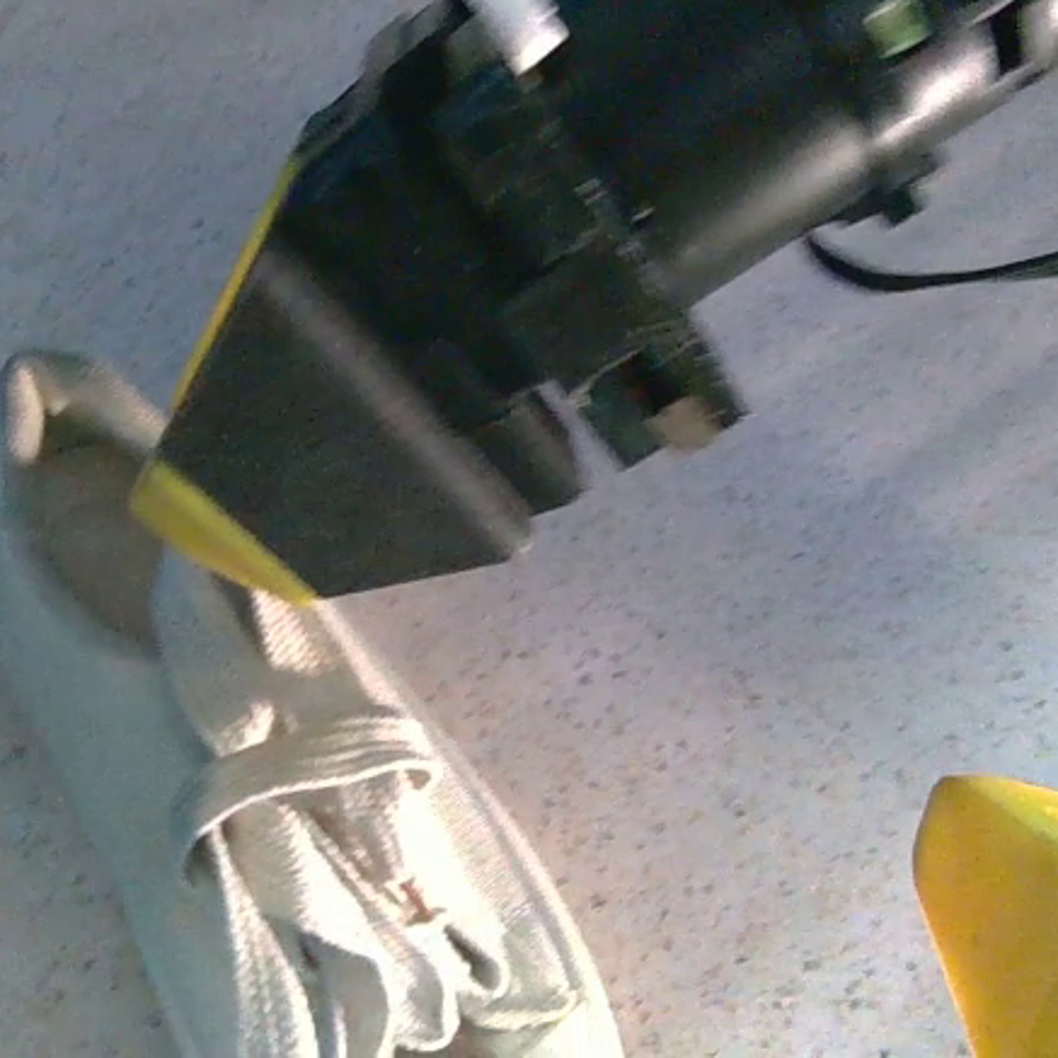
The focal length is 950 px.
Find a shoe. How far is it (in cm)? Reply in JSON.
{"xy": [332, 894], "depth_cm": 17.5}
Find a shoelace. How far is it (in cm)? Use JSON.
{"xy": [366, 935], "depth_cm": 18.2}
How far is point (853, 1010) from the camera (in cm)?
26.5
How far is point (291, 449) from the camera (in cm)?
13.5
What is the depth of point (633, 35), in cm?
12.4
